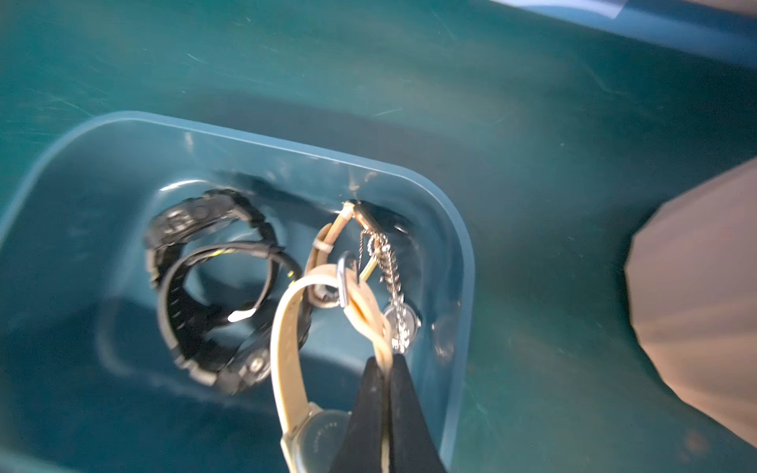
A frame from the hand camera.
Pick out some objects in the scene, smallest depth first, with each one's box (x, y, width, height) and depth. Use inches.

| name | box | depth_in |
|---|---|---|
| black digital watch | [157, 241, 155, 153] | 5.8 |
| black digital watch | [144, 189, 134, 122] | 6.0 |
| blue plastic bin | [0, 112, 474, 360] | 6.1 |

